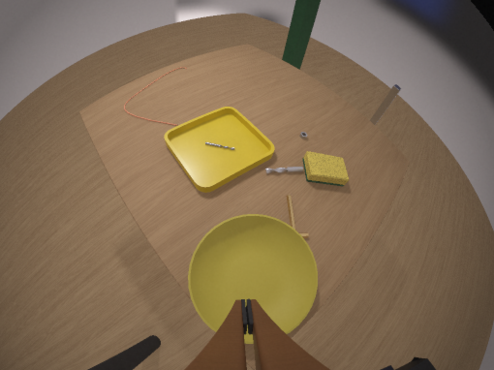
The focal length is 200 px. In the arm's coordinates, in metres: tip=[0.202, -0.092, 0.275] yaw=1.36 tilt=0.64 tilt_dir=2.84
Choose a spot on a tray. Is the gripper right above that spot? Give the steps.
Tray: pixel (215, 158)
Where the gripper would land if lowered straight down: (228, 298)
Offset right in the image ≈ -0.024 m
Offset up in the image ≈ 0.255 m
Image right, in the arm's axes = (cos(yaw), sin(yaw)) = (cos(1.36), sin(1.36)) = (0.209, 0.978)
Image up, in the arm's axes = (-sin(yaw), cos(yaw)) = (-0.978, 0.209)
Move = offset right * image right + offset up * image up = -0.024 * (0.209, 0.978) + 0.255 * (-0.978, 0.209) = (-0.254, 0.030) m
New position = tip + move = (0.202, -0.092) + (-0.254, 0.030) = (-0.052, -0.062) m
Length of the move = sqrt((-0.254)^2 + 0.030^2) = 0.256 m
Lined up (within 0.02 m)? 0.256 >= 0.02, so no
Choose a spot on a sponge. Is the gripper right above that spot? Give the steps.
Sponge: pixel (324, 169)
Where the gripper would land if lowered straight down: (228, 298)
Offset right in the image ≈ 0.190 m
Offset up in the image ≈ 0.229 m
Image right, in the arm's axes = (cos(yaw), sin(yaw)) = (cos(1.36), sin(1.36)) = (0.209, 0.978)
Image up, in the arm's axes = (-sin(yaw), cos(yaw)) = (-0.978, 0.209)
Move = offset right * image right + offset up * image up = 0.190 * (0.209, 0.978) + 0.229 * (-0.978, 0.209) = (-0.184, 0.234) m
New position = tip + move = (0.202, -0.092) + (-0.184, 0.234) = (0.018, 0.142) m
Length of the move = sqrt((-0.184)^2 + 0.234^2) = 0.298 m
Lined up (within 0.02 m)? 0.298 >= 0.02, so no
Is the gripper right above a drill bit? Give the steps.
Drill bit: pixel (285, 169)
Where the gripper would land if lowered straight down: (228, 298)
Offset right in the image ≈ 0.111 m
Offset up in the image ≈ 0.231 m
Image right, in the arm's axes = (cos(yaw), sin(yaw)) = (cos(1.36), sin(1.36)) = (0.209, 0.978)
Image up, in the arm's axes = (-sin(yaw), cos(yaw)) = (-0.978, 0.209)
Move = offset right * image right + offset up * image up = 0.111 * (0.209, 0.978) + 0.231 * (-0.978, 0.209) = (-0.203, 0.157) m
New position = tip + move = (0.202, -0.092) + (-0.203, 0.157) = (-0.001, 0.065) m
Length of the move = sqrt((-0.203)^2 + 0.157^2) = 0.257 m
Lined up (within 0.02 m)? 0.257 >= 0.02, so no
